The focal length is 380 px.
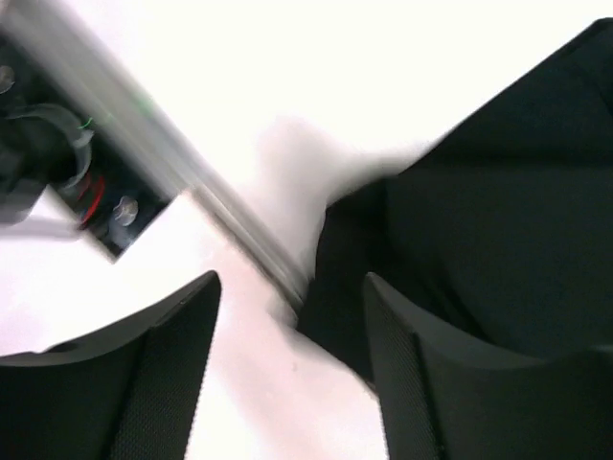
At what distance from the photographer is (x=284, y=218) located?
30.9 centimetres

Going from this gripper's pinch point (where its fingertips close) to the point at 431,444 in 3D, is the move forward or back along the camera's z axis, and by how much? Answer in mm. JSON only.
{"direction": "back", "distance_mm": 77}

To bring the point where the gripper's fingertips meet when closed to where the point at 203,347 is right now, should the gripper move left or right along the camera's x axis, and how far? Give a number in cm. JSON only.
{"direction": "left", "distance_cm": 2.9}

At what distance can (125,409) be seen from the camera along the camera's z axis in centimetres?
7.3

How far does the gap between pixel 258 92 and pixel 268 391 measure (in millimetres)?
295

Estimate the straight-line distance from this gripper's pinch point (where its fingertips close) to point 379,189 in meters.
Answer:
0.148

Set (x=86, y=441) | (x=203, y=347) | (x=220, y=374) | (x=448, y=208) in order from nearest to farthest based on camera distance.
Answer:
(x=86, y=441) < (x=203, y=347) < (x=448, y=208) < (x=220, y=374)

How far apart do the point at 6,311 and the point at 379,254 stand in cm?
45.3

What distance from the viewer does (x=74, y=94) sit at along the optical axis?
31.0cm

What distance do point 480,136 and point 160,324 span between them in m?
0.218

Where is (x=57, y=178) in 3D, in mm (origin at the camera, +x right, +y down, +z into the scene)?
(-204, -47, 304)

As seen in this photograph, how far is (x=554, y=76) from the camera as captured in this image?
0.211 meters

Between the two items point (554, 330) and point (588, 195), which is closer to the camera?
point (588, 195)

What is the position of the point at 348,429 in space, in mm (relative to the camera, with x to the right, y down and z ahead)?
(43, 201, 387)

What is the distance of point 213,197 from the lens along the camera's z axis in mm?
319

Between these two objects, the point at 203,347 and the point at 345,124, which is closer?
the point at 203,347

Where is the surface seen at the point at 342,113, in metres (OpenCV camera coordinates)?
(0.025, -0.086, 0.262)

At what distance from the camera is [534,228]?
0.245 metres

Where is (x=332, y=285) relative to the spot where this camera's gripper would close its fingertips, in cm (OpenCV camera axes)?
(2.8, 2.4, 15.9)

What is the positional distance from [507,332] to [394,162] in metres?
0.151

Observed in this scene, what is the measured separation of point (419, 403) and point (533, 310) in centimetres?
23.5

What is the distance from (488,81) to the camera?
9.06 inches

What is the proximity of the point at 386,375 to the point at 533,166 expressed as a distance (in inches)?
7.46

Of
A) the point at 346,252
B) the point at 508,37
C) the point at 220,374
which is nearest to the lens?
the point at 508,37

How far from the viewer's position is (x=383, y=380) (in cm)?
11.1

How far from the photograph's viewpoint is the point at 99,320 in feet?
1.388

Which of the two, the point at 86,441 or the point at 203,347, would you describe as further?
the point at 203,347
